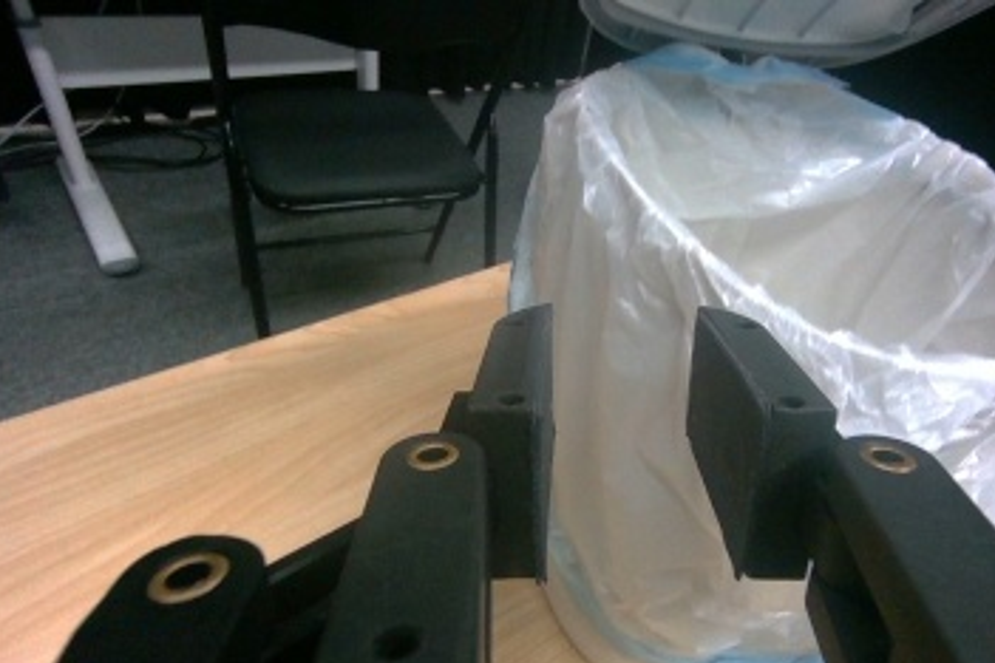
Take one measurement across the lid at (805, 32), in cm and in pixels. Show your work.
Real size: about 15.5 cm
Endpoints: (602, 32), (934, 32)
Size in pixels = 934 - 602 = 332 px
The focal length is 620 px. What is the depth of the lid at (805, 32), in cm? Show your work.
Distance = focal length * real size / size in pixels = 620 * 15.5 / 332 = 28.9 cm
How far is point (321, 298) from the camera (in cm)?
133.7
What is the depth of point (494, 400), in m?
0.078
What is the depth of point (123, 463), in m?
0.348
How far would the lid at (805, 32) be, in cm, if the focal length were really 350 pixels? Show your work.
Distance = focal length * real size / size in pixels = 350 * 15.5 / 332 = 16.3 cm
